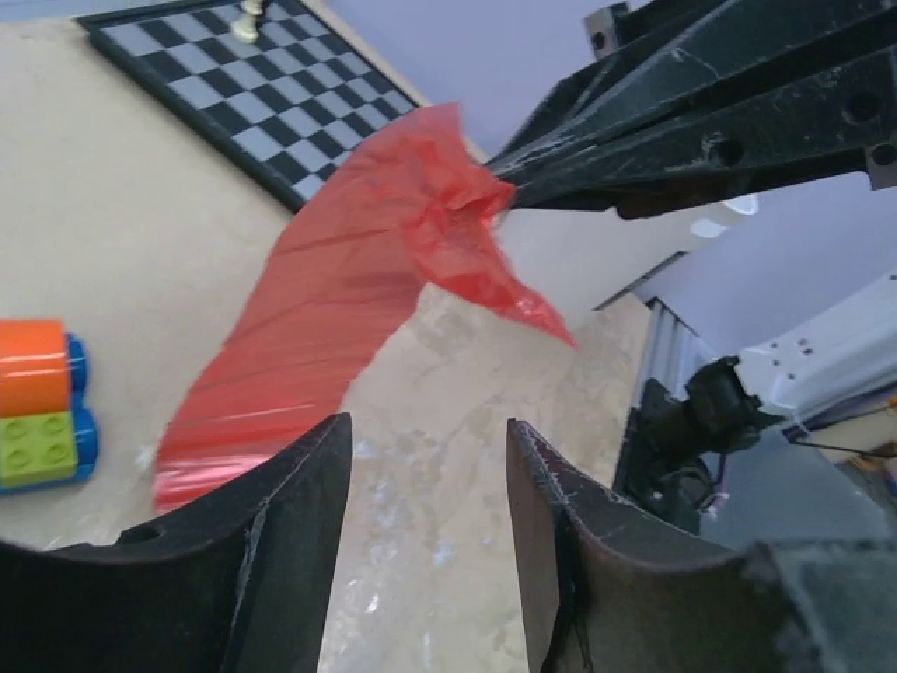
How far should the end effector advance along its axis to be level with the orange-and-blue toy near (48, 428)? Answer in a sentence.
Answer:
The orange-and-blue toy near (48, 428) lies ahead of the gripper tips, along the gripper axis, by 78 mm.
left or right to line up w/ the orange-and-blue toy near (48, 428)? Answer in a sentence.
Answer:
Relative to the end effector, the orange-and-blue toy near (48, 428) falls on the left.
